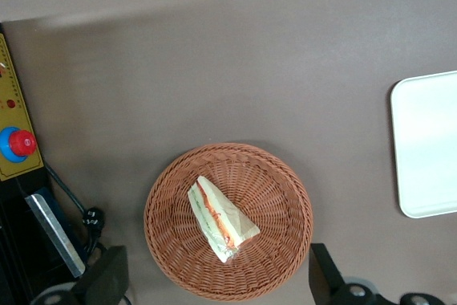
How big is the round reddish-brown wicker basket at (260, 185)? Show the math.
Real span ≈ 29.0 cm
Edges: (144, 221), (312, 221)
Span in the image = 312 - 144 = 168 px
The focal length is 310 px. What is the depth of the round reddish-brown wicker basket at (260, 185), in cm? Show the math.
Distance = focal length · real span / span in the image = 310 · 29.0 / 168 = 53.5 cm
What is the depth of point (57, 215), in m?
0.54
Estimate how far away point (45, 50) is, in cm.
53.8
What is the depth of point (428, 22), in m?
0.54
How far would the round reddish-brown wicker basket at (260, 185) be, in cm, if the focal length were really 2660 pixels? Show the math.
Distance = focal length · real span / span in the image = 2660 · 29.0 / 168 = 459.2 cm
